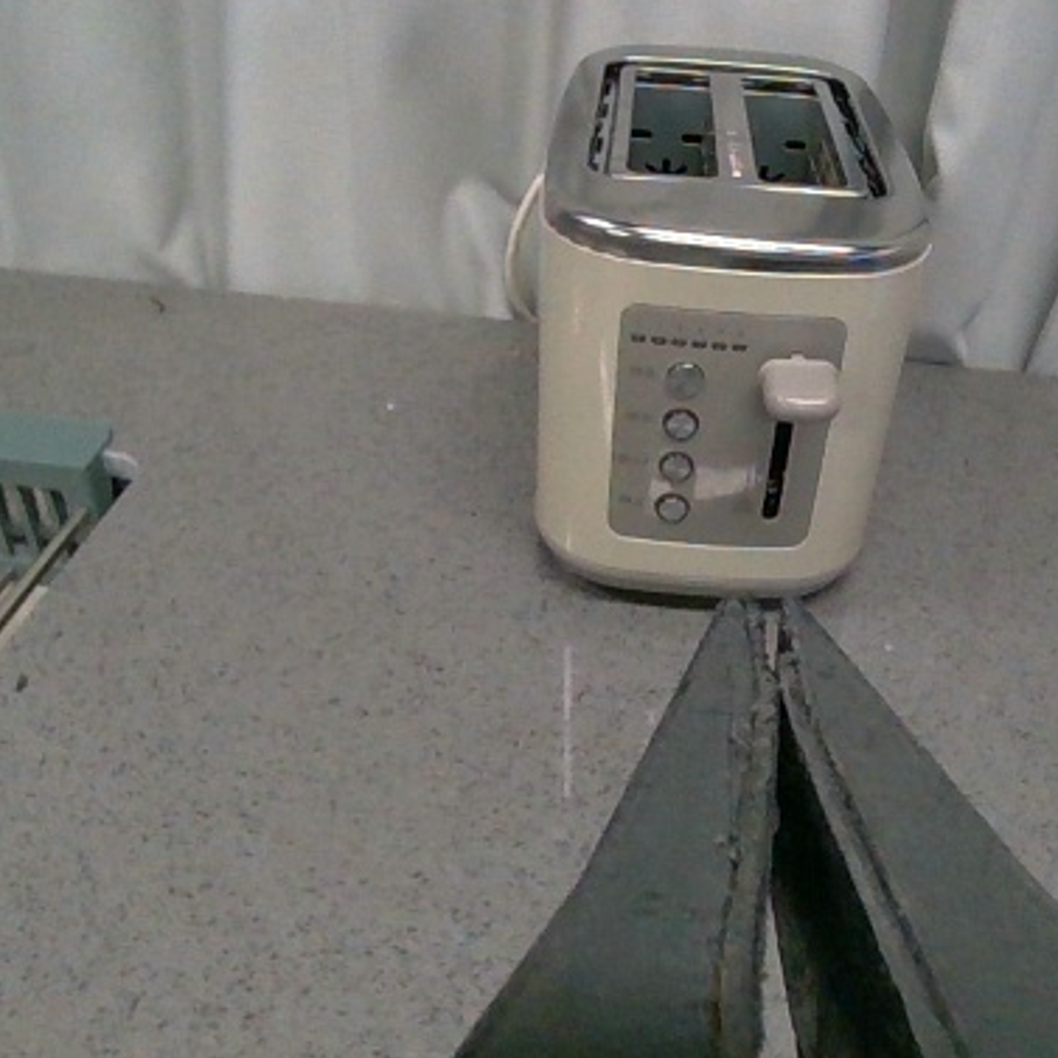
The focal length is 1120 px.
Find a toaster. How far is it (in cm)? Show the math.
Position in the image: (733, 251)
Opposite edges: (539, 314), (906, 331)
Size in pixels = sqrt((906 - 539)**2 + (331 - 314)**2) = 367 px
Physical size ~ 14.2 cm
Distance = focal length * physical size / size in pixels = 1120 * 14.2 / 367 = 43.3 cm
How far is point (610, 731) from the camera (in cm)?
44.0
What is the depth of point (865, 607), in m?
0.512
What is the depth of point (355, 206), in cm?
69.6
